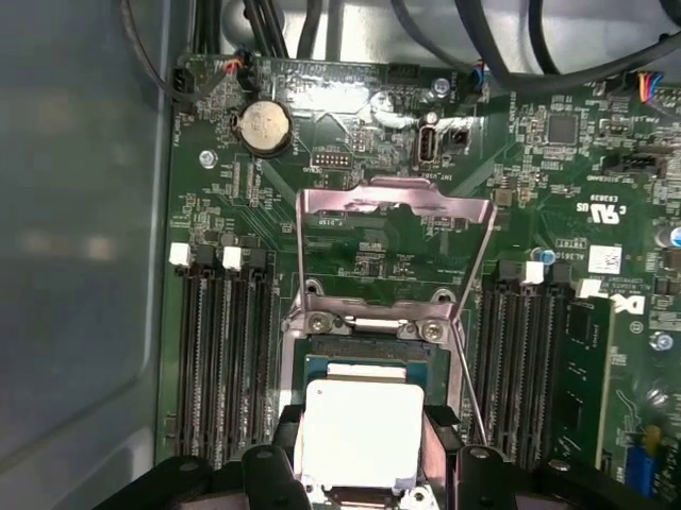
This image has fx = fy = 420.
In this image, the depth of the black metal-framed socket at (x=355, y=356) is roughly 16 centimeters.
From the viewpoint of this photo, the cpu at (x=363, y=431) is 15 centimeters away.
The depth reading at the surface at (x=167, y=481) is 9 centimeters.
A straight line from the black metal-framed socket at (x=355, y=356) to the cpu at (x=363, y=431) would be 3 centimeters long.
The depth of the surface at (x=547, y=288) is 17 centimeters.
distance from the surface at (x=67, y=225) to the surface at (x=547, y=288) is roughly 17 centimeters
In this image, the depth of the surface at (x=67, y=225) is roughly 12 centimeters.
